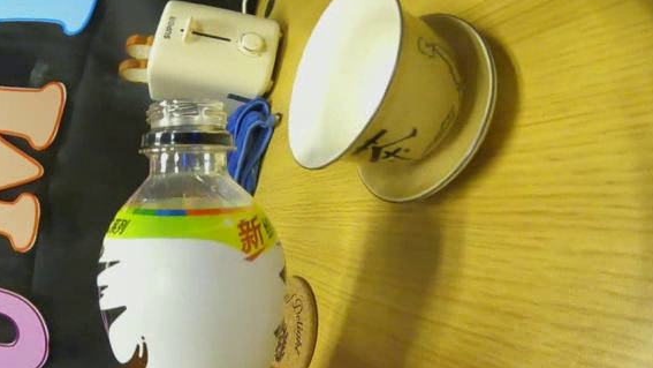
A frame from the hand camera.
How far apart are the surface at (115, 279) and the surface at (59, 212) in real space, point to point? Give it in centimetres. Approximately 62.0 cm.
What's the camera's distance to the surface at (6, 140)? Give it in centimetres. Approximately 49.1 cm.
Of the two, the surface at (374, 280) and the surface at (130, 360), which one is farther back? The surface at (374, 280).
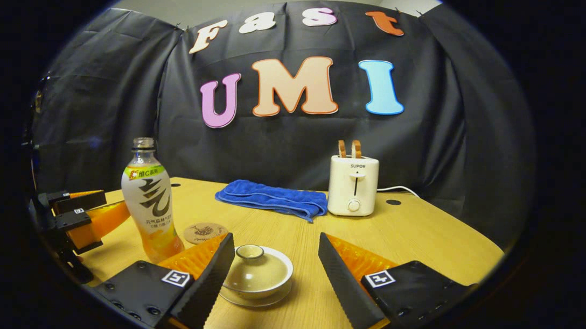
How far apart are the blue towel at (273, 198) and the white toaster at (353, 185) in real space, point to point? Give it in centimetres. Approximately 22.8 cm.
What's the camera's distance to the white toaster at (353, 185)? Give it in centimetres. Approximately 40.5 cm.
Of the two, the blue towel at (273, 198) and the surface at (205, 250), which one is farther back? The blue towel at (273, 198).
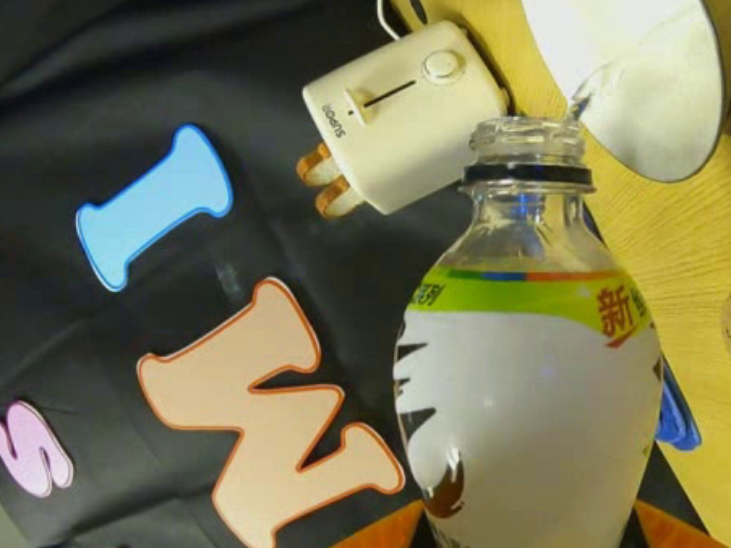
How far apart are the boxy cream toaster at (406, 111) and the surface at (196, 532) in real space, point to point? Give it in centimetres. Approximately 75.4 cm.
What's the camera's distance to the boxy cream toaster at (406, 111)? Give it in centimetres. Approximately 41.2 cm.
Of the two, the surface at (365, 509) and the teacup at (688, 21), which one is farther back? The surface at (365, 509).
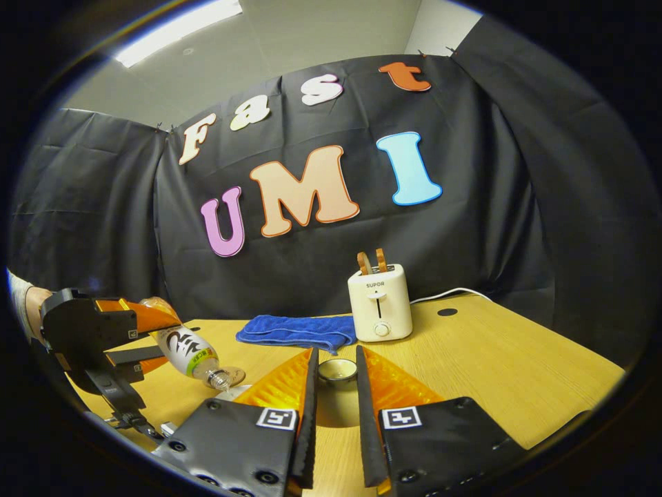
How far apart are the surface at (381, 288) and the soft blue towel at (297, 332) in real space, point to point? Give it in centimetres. Approximately 25.5 cm.
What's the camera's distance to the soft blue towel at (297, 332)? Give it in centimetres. Approximately 51.7 cm.
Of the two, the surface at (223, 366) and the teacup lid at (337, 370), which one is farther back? The surface at (223, 366).
